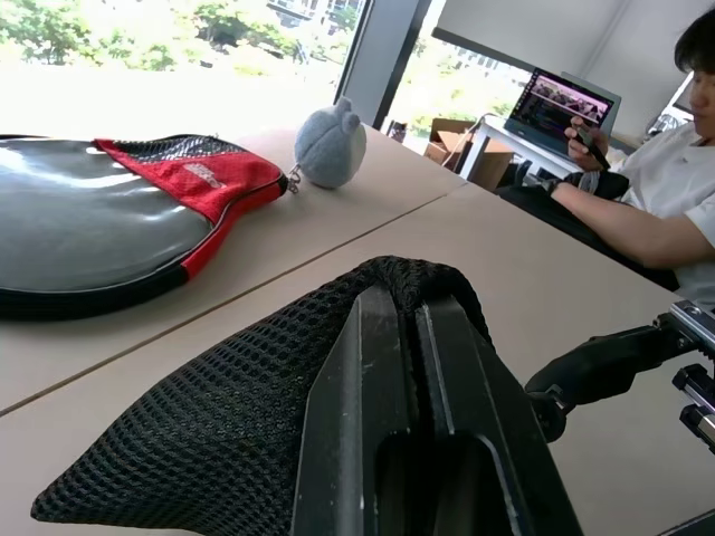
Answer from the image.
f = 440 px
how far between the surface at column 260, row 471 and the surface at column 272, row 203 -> 313 mm
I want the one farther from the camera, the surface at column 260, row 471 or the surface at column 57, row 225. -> The surface at column 57, row 225
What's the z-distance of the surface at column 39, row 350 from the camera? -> 194 mm
